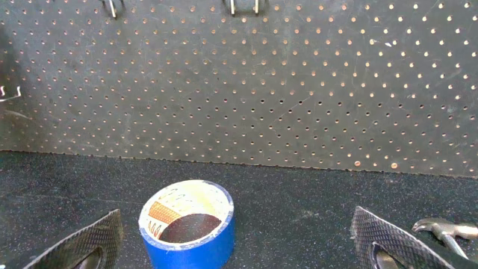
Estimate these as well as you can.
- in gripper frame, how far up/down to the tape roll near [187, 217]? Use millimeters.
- You'd move 149 mm down.
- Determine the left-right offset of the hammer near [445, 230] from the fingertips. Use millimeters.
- Just about 219 mm right.
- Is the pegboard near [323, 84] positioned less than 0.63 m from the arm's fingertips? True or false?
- True.
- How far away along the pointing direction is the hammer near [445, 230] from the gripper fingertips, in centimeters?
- 11.1 cm from the fingertips.
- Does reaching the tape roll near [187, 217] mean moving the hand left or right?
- Pretty sure it's left.
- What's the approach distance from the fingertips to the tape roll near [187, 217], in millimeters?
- About 137 mm.
